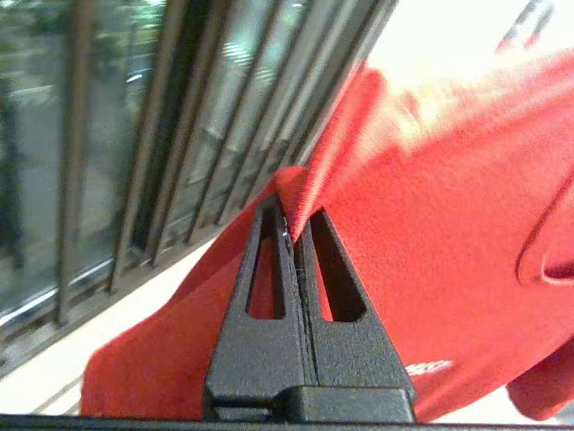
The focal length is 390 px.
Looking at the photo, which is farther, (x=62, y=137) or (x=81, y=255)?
(x=81, y=255)

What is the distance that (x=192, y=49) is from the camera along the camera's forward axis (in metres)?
0.617

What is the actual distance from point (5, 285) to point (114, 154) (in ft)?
0.962

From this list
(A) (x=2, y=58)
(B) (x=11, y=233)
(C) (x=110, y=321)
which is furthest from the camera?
(C) (x=110, y=321)

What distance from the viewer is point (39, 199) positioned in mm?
562

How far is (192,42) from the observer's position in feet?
1.985

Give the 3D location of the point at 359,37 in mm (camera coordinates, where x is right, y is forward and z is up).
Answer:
(199, 1097, 493)

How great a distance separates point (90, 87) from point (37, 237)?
0.918 feet

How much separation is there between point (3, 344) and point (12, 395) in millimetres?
99

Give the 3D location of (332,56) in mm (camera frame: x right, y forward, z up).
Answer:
(118, 1039, 419)

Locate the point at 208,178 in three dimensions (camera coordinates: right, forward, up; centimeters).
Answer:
(-18.8, 91.4, 8.9)

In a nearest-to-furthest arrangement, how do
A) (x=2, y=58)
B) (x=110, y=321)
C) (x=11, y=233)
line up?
1. (x=2, y=58)
2. (x=11, y=233)
3. (x=110, y=321)

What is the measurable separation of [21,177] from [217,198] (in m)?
0.556

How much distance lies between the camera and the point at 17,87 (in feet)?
1.415

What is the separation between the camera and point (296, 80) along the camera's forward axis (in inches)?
37.92

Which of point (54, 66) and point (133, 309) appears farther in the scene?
point (133, 309)

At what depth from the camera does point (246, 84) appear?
777 mm

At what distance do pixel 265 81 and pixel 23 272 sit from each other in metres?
0.607

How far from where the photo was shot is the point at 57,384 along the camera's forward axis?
2.360ft

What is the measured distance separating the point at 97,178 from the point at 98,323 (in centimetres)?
37.4

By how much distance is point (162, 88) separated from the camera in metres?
0.585

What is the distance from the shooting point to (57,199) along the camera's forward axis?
58.3 cm
